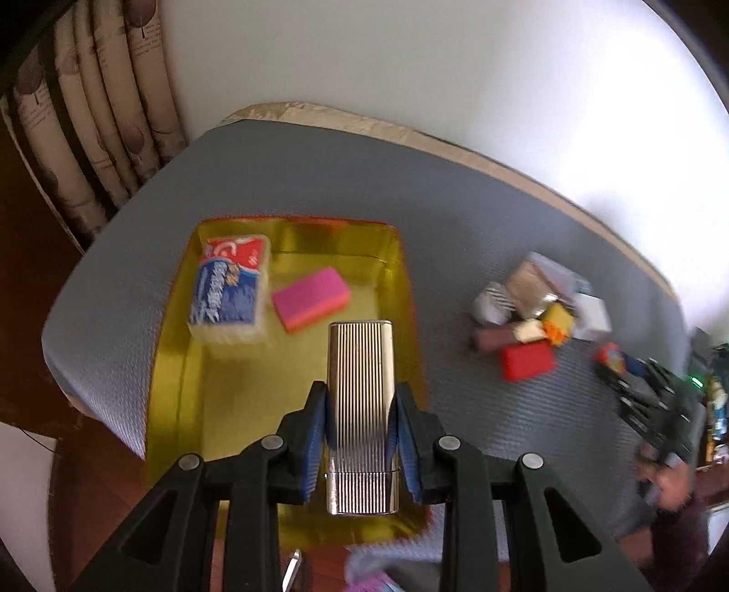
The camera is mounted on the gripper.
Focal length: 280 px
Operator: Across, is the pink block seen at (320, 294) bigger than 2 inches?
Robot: no
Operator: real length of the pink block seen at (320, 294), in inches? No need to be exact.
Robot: 3 inches
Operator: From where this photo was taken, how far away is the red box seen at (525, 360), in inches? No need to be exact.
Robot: 10 inches
